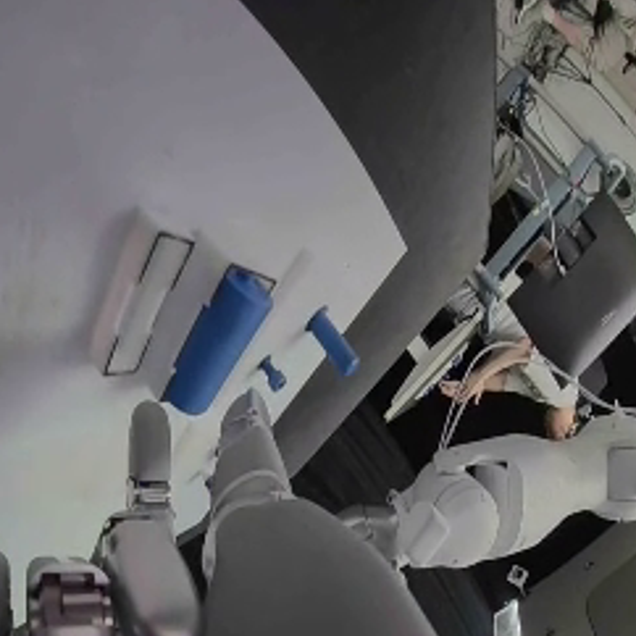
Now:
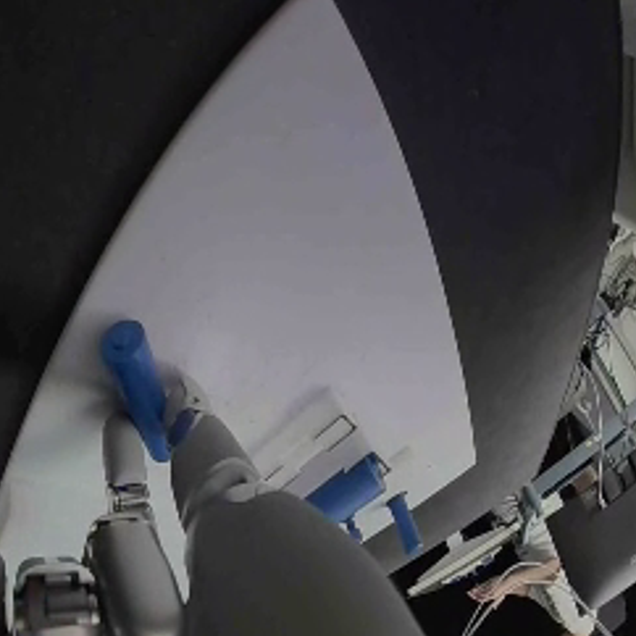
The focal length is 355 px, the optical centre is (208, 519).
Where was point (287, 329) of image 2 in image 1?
[28, 169]
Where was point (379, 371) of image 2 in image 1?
[207, 162]
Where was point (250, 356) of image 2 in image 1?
[0, 229]
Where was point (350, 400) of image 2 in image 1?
[185, 216]
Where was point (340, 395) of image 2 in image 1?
[164, 215]
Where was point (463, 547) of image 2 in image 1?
[430, 354]
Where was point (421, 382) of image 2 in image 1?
[282, 158]
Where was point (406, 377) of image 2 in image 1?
[253, 157]
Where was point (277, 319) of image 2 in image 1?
[5, 165]
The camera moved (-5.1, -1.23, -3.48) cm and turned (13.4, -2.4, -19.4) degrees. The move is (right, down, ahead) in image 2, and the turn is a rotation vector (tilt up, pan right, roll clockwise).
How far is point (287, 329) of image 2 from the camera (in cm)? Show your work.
Same point in image 1: (28, 169)
Lens distortion: too large to triangulate
Estimated depth ≈ 12.6 cm
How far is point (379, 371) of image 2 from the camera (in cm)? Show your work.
Same point in image 1: (207, 162)
Lens distortion: too large to triangulate
Estimated depth ≈ 16.0 cm
